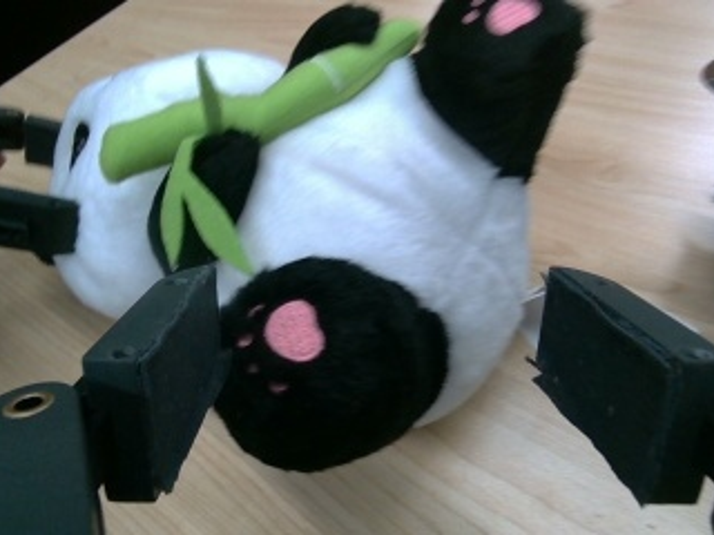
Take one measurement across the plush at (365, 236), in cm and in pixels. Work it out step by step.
True span ≈ 17.6 cm
Edges: (77, 249), (527, 229)
Span in pixels = √((527 - 77)² + (249 - 229)²) = 450 px
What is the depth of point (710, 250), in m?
0.219
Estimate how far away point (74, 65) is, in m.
0.446
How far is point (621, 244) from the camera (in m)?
0.230
